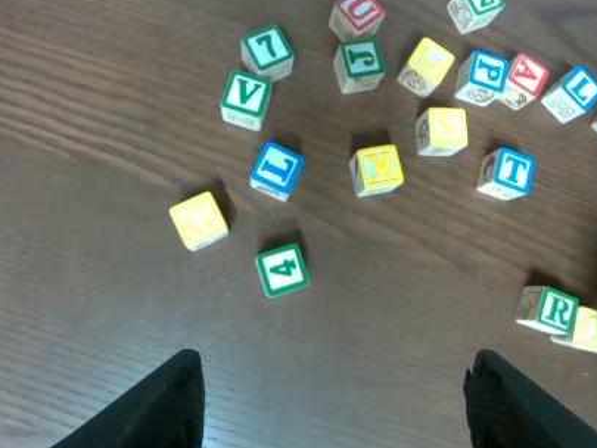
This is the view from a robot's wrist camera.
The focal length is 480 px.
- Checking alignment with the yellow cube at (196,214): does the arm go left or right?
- Left.
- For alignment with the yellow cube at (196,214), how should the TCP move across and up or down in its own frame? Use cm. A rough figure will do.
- It's 9 centimeters left and 7 centimeters down in the gripper's frame.
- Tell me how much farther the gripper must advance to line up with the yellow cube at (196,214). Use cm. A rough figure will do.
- ~22 centimeters.
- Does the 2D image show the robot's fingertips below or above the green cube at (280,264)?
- In the 2D image, the robot's fingertips are below the green cube at (280,264).
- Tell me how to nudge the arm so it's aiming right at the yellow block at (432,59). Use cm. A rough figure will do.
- Right by 8 centimeters, then up by 1 centimeter.
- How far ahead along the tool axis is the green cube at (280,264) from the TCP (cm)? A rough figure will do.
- ~21 centimeters.
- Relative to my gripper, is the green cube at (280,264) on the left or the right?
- Left.
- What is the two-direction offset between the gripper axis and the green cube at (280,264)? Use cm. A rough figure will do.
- The in-plane displacement from the gripper axis to the green cube at (280,264) amounts to 3 centimeters left and 11 centimeters down.
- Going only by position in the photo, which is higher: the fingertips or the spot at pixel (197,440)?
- In the photo, the fingertips appear higher than the spot at pixel (197,440).
